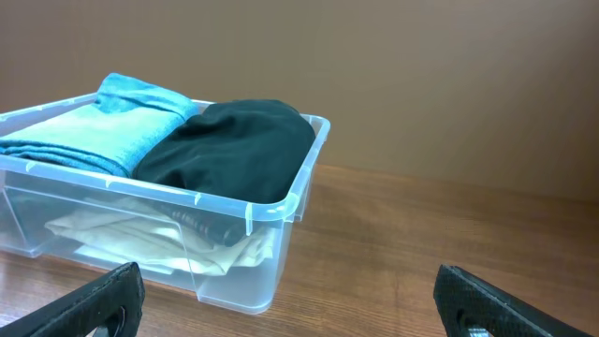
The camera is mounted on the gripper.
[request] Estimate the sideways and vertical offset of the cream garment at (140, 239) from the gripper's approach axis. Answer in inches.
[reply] 5.9 to the left, 4.3 down
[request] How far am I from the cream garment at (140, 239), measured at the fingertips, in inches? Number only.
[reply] 9.6
